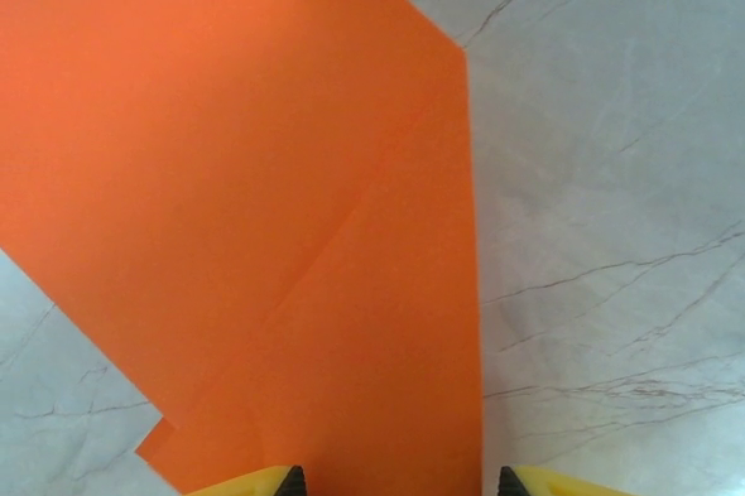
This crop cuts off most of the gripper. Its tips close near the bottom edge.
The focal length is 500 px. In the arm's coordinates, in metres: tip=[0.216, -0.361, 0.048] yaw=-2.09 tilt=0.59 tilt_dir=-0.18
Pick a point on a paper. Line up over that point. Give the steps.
Paper: pixel (304, 279)
Where the gripper would land: (427, 459)
Error right in the image ~ -0.032 m
Error up in the image ~ 0.045 m
Image right, in the arm's axes = (cos(yaw), sin(yaw)) = (cos(-2.09), sin(-2.09)) = (-0.496, -0.868)
Image up, in the arm's axes = (-sin(yaw), cos(yaw)) = (0.868, -0.496)
Move = error right * image right + error up * image up = -0.032 * (-0.496, -0.868) + 0.045 * (0.868, -0.496) = (0.055, 0.005) m
New position = tip + move = (0.216, -0.361) + (0.055, 0.005) = (0.271, -0.356) m
Length of the move = sqrt(0.055**2 + 0.005**2) = 0.055 m
Lined up before the move (within 0.02 m)? 0.055 >= 0.02, so no
